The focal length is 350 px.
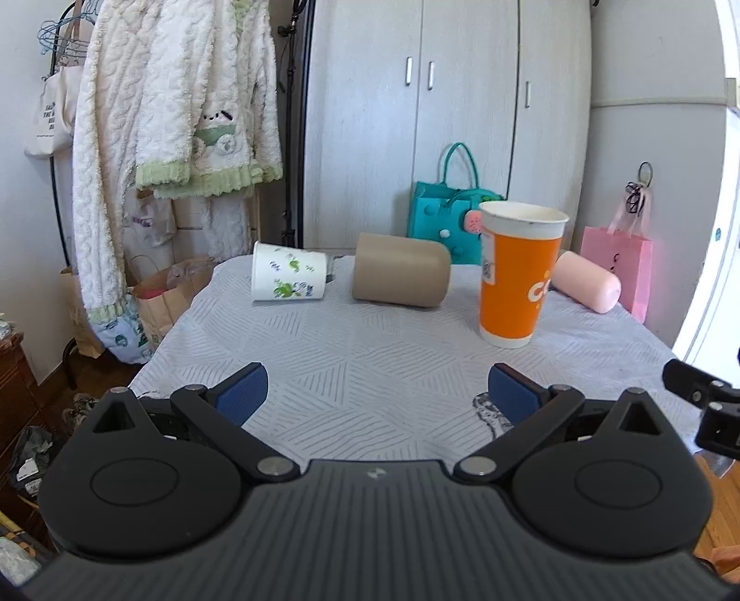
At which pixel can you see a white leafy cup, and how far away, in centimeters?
[289,278], 35.4 centimeters

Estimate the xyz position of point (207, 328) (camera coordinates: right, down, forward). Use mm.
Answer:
(-165, 43, 312)

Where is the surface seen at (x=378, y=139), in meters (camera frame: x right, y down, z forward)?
(0.013, -0.451, 1.000)

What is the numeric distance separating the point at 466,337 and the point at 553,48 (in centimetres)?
120.6

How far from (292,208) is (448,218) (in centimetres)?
58.5

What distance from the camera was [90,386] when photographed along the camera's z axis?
2.893ft

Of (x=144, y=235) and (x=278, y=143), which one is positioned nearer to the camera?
(x=278, y=143)

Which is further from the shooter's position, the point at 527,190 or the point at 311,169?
the point at 527,190

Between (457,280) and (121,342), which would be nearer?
(457,280)

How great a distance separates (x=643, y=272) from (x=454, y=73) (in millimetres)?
835

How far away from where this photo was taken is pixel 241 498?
5.0cm

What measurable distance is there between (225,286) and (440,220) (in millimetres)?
667

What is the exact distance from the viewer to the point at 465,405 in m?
0.248

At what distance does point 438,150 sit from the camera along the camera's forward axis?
1.031 metres

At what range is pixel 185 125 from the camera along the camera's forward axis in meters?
0.535

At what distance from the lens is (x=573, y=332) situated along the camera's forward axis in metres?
0.359

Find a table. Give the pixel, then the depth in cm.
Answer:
(379, 370), 28.5 cm

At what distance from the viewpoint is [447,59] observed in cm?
91.0

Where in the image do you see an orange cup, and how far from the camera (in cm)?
(518,273), 28.7 cm

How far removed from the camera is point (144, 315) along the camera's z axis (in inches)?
34.40
